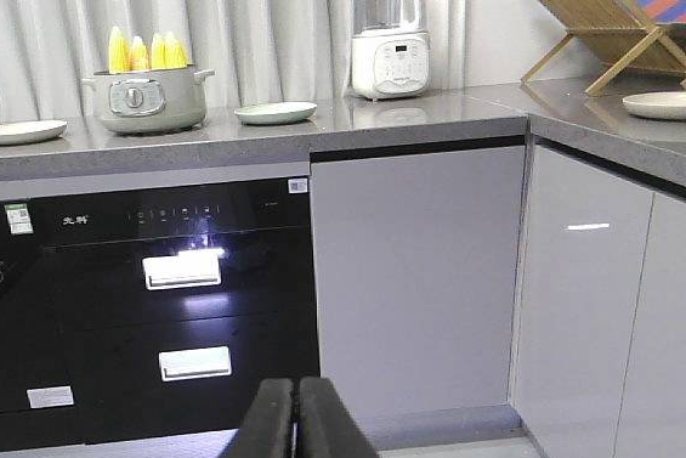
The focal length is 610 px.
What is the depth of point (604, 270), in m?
1.027
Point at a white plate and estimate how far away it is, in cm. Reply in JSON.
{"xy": [10, 136], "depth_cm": 132.2}
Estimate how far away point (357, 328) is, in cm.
142.9
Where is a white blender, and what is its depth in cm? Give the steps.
Pixel: (390, 41)
Opposite edges: (352, 50), (427, 50)
Size in pixels = 427 - 352 = 75 px
Physical size ≈ 20.2 cm
Distance from the camera = focal length × physical size / size in pixels = 610 × 20.2 / 75 = 164.3 cm
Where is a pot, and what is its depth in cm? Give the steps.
Pixel: (158, 100)
Opposite edges: (93, 105), (203, 95)
Size in pixels = √((203 - 93)² + (105 - 95)²) = 110 px
Physical size ≈ 24.3 cm
Distance from the camera = focal length × physical size / size in pixels = 610 × 24.3 / 110 = 134.8 cm
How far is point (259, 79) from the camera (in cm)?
181.1
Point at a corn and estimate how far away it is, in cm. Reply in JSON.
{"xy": [118, 45], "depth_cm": 140.4}
